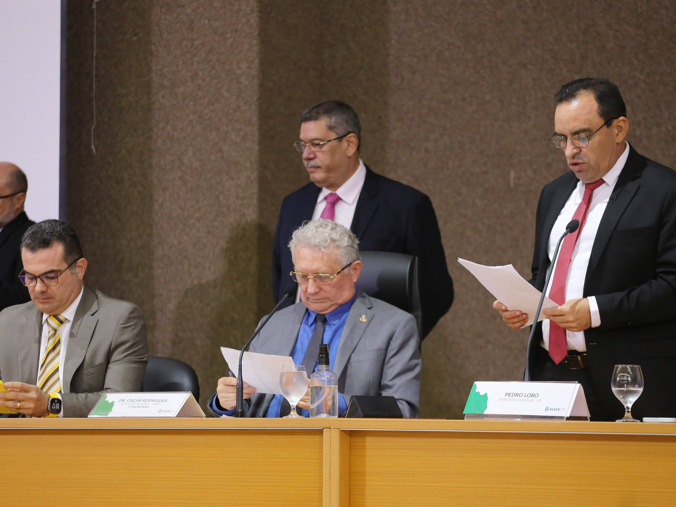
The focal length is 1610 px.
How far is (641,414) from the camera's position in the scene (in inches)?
163

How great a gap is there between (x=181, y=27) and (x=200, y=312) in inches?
54.8

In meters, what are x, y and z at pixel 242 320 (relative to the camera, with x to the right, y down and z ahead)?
(-0.45, 0.32, 7.67)

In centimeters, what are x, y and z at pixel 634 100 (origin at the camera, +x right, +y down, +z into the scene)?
(136, -70, 737)

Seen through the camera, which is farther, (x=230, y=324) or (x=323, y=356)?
(x=230, y=324)

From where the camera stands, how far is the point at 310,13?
8304 millimetres

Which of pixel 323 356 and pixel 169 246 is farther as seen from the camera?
pixel 169 246

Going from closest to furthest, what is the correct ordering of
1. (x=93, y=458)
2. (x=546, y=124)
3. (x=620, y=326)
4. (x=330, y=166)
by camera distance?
(x=93, y=458) < (x=620, y=326) < (x=330, y=166) < (x=546, y=124)

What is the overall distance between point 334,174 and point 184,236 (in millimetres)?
1802

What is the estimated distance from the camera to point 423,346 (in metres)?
8.07

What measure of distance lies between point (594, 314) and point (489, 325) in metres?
3.73

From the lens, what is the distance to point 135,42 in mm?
7972

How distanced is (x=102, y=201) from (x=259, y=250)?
0.89 meters

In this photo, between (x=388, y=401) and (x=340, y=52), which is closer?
(x=388, y=401)

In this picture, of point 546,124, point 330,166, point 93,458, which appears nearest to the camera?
point 93,458

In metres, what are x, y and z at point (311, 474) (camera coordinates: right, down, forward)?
(-0.05, 0.44, 3.20)

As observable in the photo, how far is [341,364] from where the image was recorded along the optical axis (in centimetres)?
461

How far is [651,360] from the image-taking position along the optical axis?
4.20m

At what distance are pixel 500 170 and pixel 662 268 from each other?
3614 mm

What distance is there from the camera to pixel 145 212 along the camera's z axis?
26.0ft

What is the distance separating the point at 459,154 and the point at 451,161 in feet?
0.19

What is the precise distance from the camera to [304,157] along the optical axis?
6.27 meters

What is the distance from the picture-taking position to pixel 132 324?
16.9 ft
